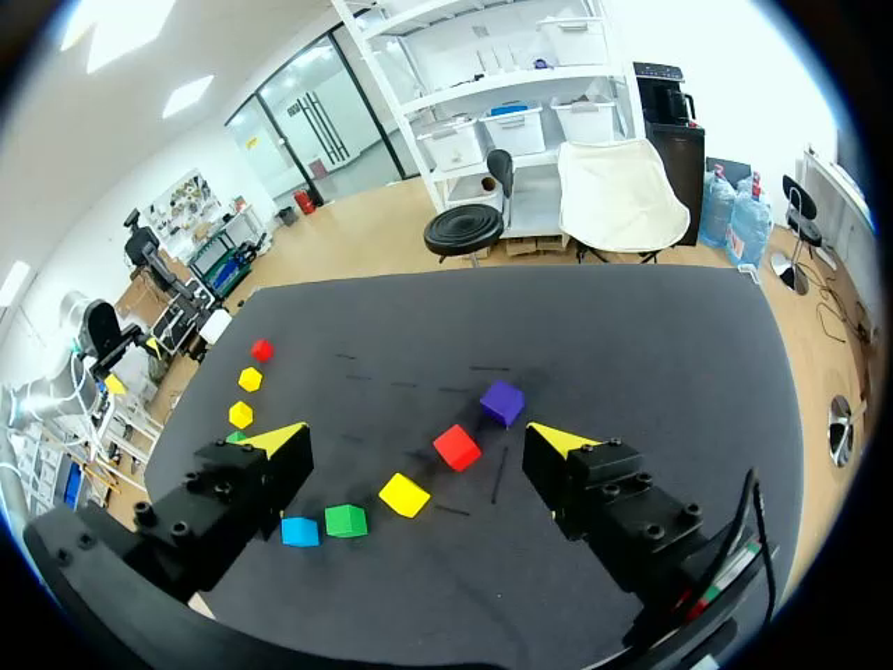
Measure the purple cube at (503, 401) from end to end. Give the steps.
Physical size ≈ 3.5 cm
Endpoints: (493, 417), (514, 385)
Size in the image = √((514 - 493)² + (417 - 385)²) = 38 px
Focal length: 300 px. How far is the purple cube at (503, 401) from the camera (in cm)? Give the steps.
Depth = focal length · physical size / size in the image = 300 · 3.5 / 38 = 27.6 cm
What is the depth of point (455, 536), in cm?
21.3
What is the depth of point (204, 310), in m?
2.157
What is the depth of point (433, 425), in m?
0.305
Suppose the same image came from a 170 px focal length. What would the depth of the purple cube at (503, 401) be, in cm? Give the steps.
Depth = focal length · physical size / size in the image = 170 · 3.5 / 38 = 15.7 cm
